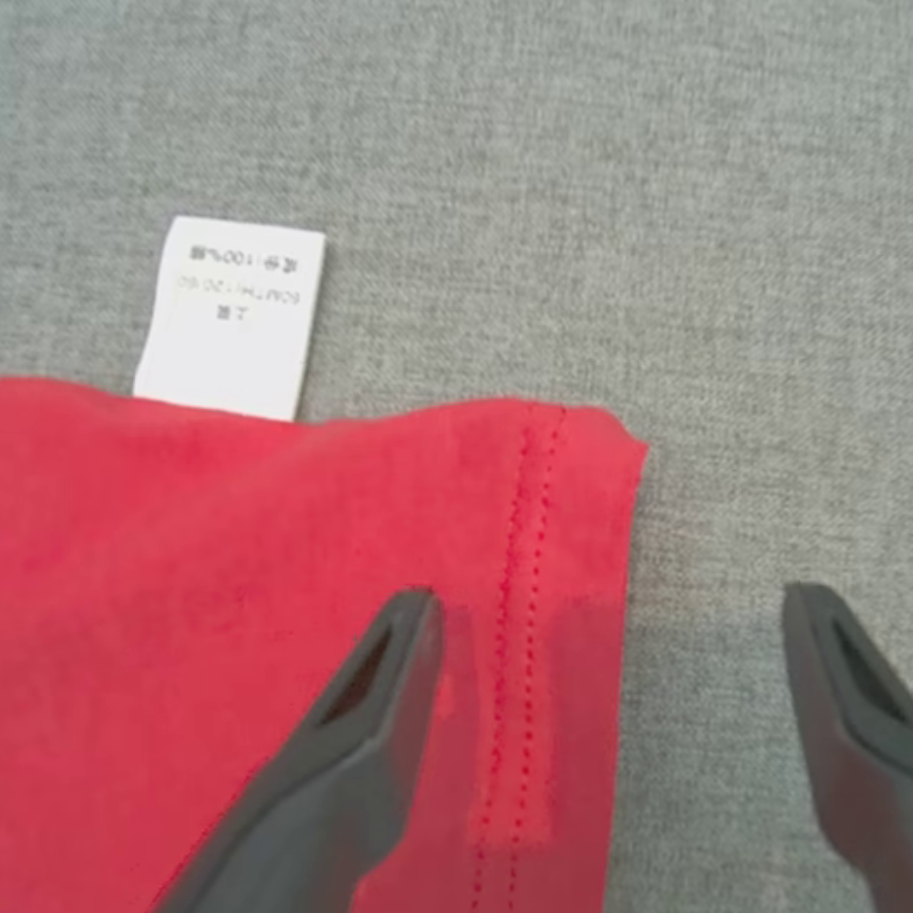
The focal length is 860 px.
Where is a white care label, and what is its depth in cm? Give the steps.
Location: (236, 278)
Edges: (213, 407), (245, 223)
Span in the image = √((245 − 213)² + (407 − 223)²) = 187 px
Physical span ≈ 3.0 cm
Depth = focal length × physical span ÷ span in the image = 860 × 3.0 ÷ 187 = 13.8 cm
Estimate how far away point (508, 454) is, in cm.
12.2
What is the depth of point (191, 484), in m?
0.132
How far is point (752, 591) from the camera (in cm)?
13.9
